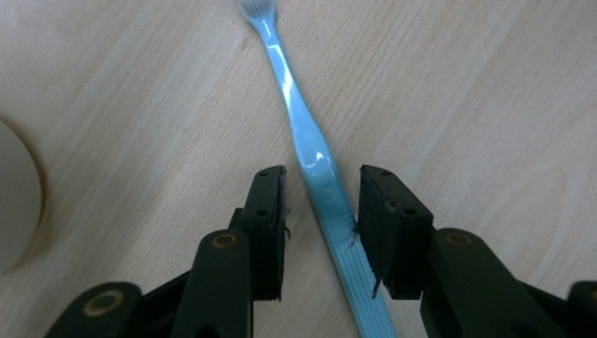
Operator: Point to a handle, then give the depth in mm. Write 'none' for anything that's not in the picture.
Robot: (310, 141), 103mm
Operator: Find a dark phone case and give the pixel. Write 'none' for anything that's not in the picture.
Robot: none
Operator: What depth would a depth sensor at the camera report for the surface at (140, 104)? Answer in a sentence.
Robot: I'd say 110mm.
